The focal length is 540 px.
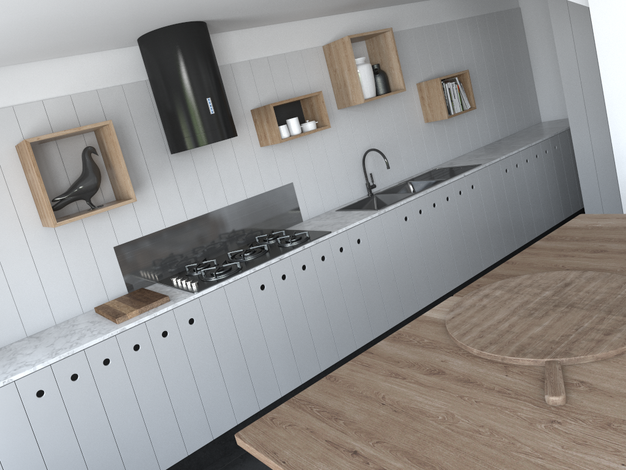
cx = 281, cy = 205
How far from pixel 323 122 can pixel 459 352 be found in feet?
8.14

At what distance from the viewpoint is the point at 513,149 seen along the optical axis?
4.52 meters

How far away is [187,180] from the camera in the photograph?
3.42m

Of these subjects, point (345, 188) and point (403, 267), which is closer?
point (403, 267)

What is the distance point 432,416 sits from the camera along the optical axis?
1276mm

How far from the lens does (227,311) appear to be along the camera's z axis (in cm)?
292

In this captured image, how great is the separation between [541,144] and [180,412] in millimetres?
3695

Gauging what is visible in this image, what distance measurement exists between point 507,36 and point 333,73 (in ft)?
7.81

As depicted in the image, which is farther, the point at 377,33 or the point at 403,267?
the point at 377,33

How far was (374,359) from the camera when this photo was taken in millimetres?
1623

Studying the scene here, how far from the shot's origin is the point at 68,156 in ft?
9.90

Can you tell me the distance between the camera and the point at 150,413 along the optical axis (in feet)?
8.77

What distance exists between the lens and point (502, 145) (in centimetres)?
488

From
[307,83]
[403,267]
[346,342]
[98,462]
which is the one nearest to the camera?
[98,462]

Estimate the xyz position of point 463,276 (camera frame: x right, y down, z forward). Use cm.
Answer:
(136, 53, 403)

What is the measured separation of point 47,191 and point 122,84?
0.77 metres

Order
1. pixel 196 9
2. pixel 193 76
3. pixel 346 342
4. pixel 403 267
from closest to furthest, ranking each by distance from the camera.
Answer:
1. pixel 196 9
2. pixel 193 76
3. pixel 346 342
4. pixel 403 267

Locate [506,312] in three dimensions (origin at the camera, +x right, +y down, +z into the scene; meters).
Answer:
(0.69, 0.32, 1.65)

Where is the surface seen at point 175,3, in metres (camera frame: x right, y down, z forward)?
(-0.50, -0.95, 2.53)

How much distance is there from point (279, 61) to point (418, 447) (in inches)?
121

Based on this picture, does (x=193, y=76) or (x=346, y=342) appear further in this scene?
(x=346, y=342)

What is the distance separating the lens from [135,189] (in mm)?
3228

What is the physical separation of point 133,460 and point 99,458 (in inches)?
6.8
